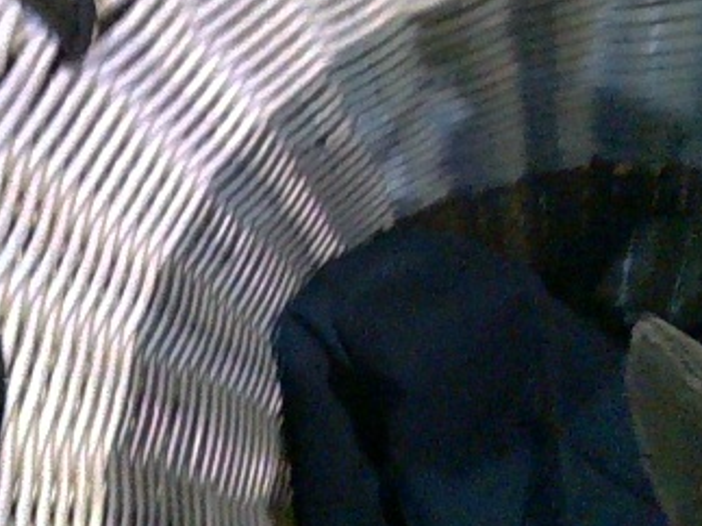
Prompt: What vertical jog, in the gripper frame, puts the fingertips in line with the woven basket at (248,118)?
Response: Down: 7.4cm.

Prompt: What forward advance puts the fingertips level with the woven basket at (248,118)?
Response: 19.4cm.

